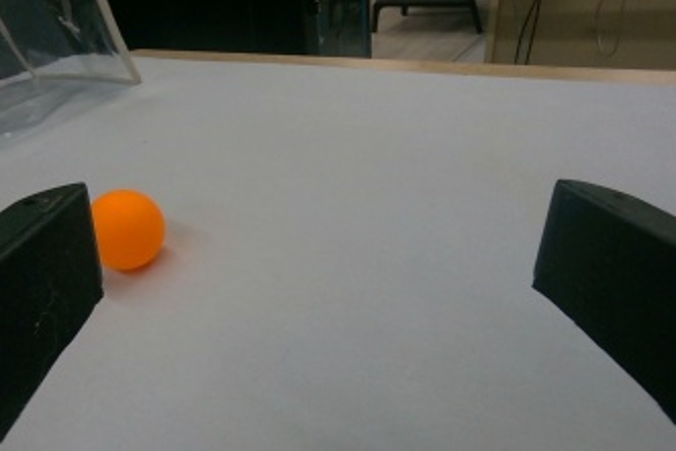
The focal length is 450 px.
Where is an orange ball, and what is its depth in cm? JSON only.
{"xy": [127, 215], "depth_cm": 21.1}
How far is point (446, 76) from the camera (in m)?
0.410
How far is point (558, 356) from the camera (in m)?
0.155
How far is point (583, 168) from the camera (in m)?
0.252
